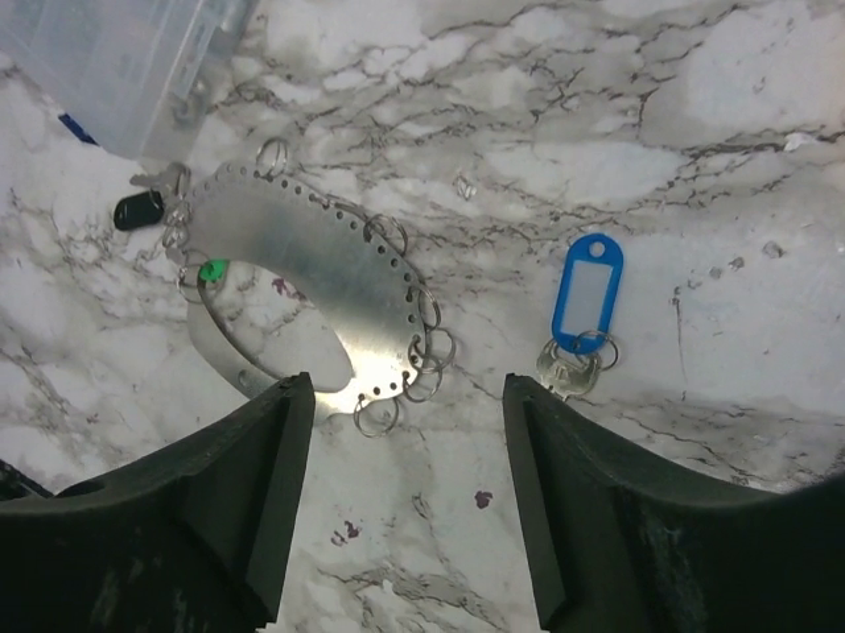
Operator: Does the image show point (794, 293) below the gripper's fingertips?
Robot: No
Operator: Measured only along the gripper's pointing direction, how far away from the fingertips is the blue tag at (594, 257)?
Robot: Approximately 2.8 in
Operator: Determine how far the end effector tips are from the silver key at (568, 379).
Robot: Approximately 3.6 in
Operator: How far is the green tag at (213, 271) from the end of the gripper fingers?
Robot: Approximately 7.6 in
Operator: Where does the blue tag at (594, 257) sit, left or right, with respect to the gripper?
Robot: Right
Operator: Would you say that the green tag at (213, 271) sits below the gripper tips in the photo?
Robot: No
